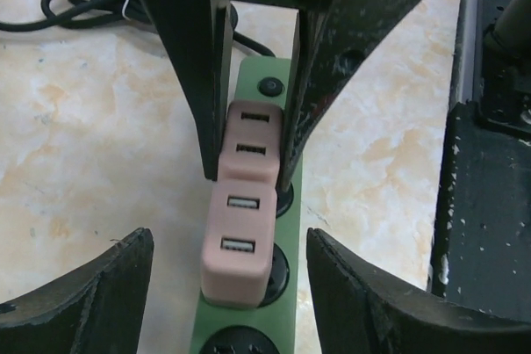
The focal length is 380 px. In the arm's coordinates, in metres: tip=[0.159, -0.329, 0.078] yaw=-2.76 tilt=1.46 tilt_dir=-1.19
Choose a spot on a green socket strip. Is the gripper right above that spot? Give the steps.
Green socket strip: at (272, 318)
Where the gripper would land: (228, 238)
Gap right in the picture: about 0.020 m
Gap up in the picture: about -0.020 m
Picture right, in the arm's axes = (cos(yaw), sin(yaw)) = (cos(-2.76), sin(-2.76)) = (-0.928, -0.372)
Picture up, in the arm's axes = (-sin(yaw), cos(yaw)) = (0.372, -0.928)
Move = gap right * picture right + gap up * picture up = 0.020 * (-0.928, -0.372) + (-0.020) * (0.372, -0.928) = (-0.026, 0.011) m
New position = tip + move = (0.159, -0.329) + (-0.026, 0.011) = (0.133, -0.318) m
Length of the move = sqrt((-0.026)^2 + 0.011^2) = 0.028 m
Lined up (within 0.02 m)? 0.028 >= 0.02, so no
